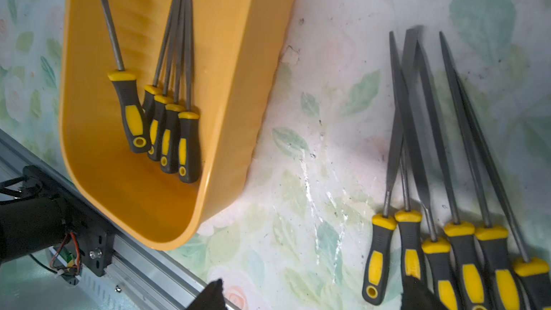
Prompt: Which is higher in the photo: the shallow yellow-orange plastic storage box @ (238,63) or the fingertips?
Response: In the photo, the shallow yellow-orange plastic storage box @ (238,63) appears higher than the fingertips.

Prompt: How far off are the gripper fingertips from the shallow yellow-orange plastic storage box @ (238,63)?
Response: 0.110 m, roughly.

